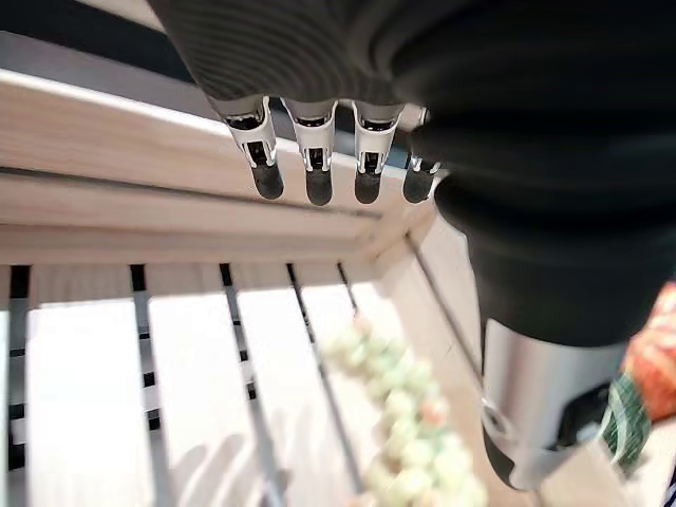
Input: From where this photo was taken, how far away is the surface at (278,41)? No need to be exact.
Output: 0.06 meters
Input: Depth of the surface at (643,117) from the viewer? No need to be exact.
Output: 0.04 meters
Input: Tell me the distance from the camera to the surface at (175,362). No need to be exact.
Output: 0.26 meters
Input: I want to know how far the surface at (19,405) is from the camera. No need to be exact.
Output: 0.20 meters
